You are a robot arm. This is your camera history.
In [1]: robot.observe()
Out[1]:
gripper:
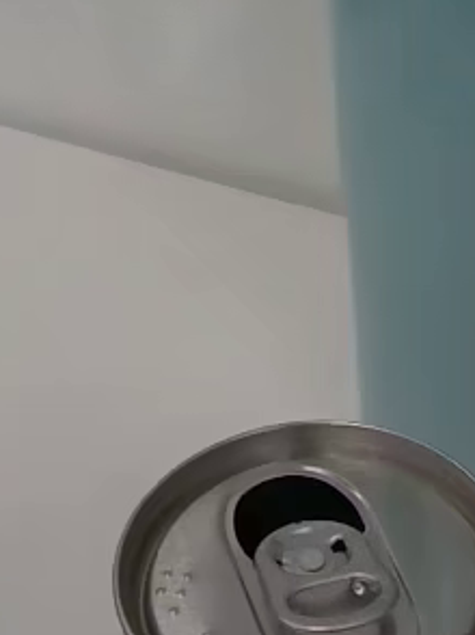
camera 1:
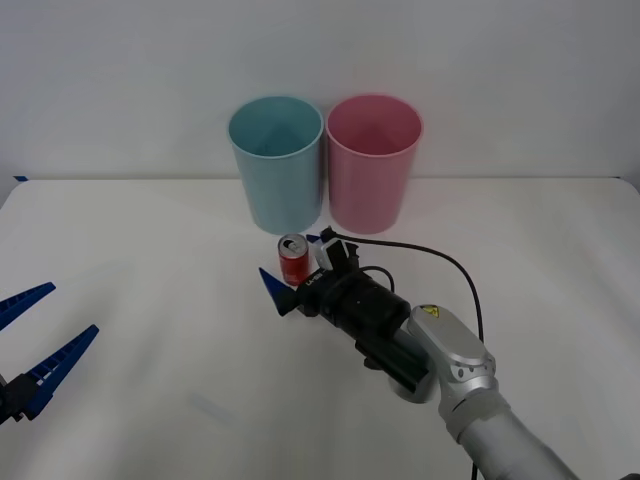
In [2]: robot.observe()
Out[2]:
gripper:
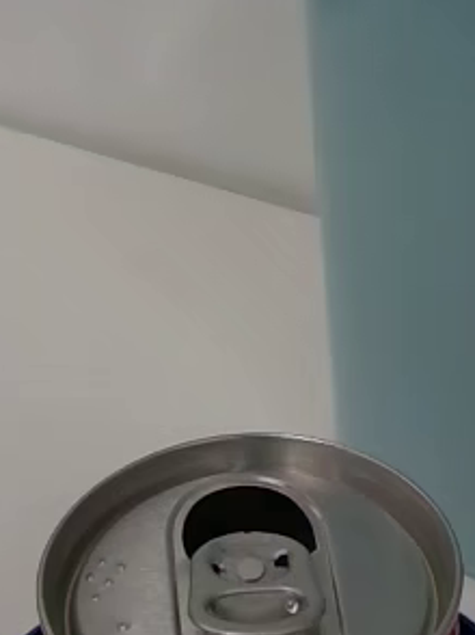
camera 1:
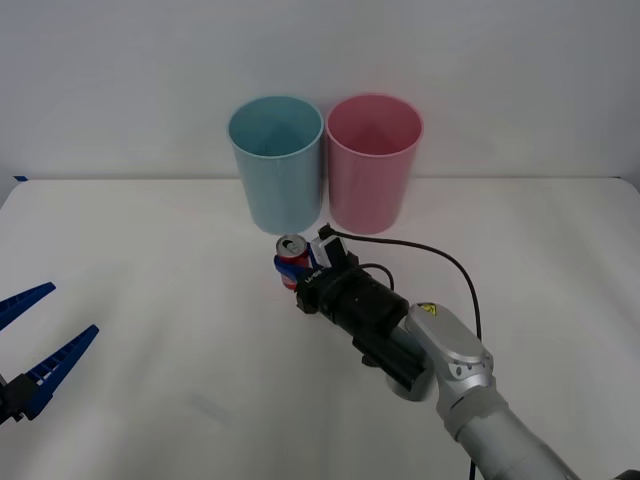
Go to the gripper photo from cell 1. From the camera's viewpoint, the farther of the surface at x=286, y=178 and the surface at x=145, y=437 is the surface at x=286, y=178.
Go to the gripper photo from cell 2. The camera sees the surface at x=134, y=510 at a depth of 0.13 m.
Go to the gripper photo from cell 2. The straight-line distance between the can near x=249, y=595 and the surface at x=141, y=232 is 0.34 m.
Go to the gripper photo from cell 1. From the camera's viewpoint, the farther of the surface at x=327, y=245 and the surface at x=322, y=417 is the surface at x=327, y=245.
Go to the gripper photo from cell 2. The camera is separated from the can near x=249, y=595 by 0.11 m.
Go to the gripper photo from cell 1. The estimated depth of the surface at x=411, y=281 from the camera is 0.21 m.
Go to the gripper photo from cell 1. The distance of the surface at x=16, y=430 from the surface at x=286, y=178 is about 0.22 m.
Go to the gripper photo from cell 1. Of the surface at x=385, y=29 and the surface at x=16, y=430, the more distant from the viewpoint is the surface at x=16, y=430.
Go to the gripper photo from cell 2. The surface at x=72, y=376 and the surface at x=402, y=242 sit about 0.18 m from each other.
